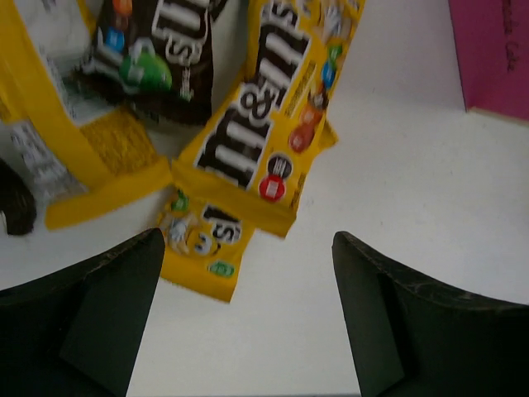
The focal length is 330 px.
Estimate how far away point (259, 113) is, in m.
0.141
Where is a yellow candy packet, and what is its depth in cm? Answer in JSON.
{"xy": [207, 241], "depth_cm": 18.0}
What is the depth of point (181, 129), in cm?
17.2
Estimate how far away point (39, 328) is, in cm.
6.8
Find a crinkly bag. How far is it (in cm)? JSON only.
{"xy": [150, 57], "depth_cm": 13.3}
